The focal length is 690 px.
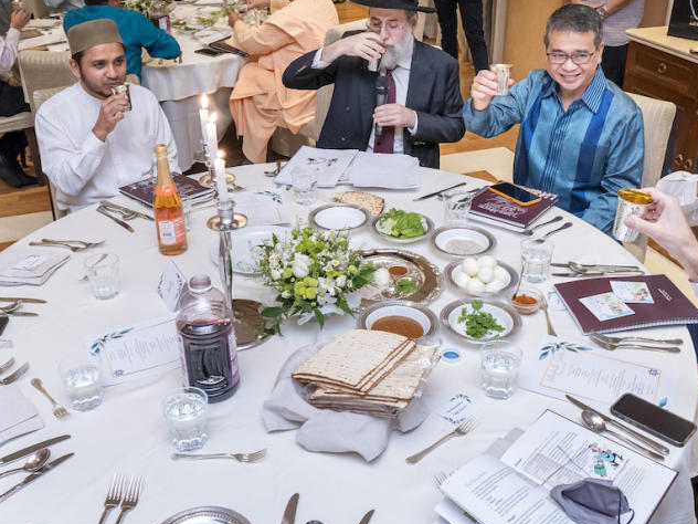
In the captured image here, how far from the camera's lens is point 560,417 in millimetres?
1420

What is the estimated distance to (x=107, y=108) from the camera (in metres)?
2.53

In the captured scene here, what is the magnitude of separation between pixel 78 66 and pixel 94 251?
1.16 m

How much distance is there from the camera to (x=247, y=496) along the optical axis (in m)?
1.28

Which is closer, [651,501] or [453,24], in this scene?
[651,501]

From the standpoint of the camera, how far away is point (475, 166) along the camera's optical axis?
478cm

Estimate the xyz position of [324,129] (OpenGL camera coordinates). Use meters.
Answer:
(-0.12, 0.63, -3.26)

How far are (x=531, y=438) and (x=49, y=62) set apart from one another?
3215 millimetres

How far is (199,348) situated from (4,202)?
11.6 ft

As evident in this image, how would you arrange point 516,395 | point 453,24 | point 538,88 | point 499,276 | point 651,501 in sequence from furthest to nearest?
point 453,24 → point 538,88 → point 499,276 → point 516,395 → point 651,501

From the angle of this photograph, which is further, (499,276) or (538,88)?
(538,88)

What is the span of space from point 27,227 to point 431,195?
109 inches

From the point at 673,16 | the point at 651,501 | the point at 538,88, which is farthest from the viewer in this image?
the point at 673,16

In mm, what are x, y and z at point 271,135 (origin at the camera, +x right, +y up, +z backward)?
(-502, 819, -4418)

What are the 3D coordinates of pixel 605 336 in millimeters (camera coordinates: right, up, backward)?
(614, -175, -1683)

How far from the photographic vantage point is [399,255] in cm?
200

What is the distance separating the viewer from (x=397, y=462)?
134 cm

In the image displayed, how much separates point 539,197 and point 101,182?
1.80 meters

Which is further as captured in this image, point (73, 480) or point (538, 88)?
point (538, 88)

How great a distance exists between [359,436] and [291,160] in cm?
147

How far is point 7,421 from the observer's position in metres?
1.43

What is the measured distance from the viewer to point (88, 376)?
4.92ft

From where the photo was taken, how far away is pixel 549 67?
8.45 ft
